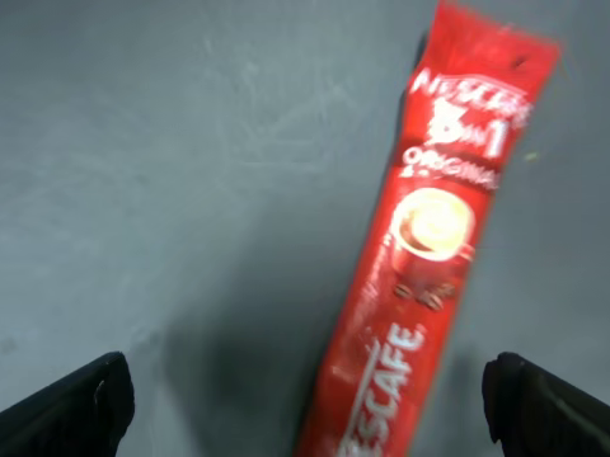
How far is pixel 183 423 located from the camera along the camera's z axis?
0.111m

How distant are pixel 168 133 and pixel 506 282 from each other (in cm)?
9.8

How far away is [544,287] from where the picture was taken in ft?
0.371

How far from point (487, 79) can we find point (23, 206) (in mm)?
117

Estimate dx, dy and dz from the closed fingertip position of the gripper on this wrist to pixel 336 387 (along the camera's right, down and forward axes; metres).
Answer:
(0.007, 0.006, 0.006)

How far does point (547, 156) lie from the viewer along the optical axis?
0.111 m

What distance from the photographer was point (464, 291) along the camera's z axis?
112 mm

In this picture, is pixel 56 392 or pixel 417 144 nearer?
pixel 56 392

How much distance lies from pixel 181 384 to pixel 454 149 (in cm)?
9.1

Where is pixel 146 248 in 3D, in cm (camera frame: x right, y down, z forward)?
(-4.0, 0.5, 10.6)

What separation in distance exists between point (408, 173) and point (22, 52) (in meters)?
0.098

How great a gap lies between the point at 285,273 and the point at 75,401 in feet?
0.175

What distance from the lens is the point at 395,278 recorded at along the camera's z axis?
3.84 inches

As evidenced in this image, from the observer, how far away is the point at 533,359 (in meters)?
0.114

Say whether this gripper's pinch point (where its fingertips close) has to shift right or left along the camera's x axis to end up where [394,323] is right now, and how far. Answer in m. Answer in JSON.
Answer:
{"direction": "right", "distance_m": 0.020}

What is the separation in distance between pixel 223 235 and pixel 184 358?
0.034 m

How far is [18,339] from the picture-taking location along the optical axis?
10.7 centimetres

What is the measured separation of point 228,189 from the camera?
0.106 metres

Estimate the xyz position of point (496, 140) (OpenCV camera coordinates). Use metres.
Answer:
(0.045, -0.021, 0.095)

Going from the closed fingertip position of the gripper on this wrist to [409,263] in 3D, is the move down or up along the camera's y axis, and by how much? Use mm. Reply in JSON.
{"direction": "up", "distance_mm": 26}

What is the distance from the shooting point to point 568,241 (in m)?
0.112

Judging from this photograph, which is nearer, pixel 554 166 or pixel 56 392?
pixel 56 392

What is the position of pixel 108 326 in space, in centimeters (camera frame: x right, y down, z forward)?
(-5.1, 2.6, 10.8)

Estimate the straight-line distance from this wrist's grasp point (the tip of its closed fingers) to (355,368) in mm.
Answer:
12
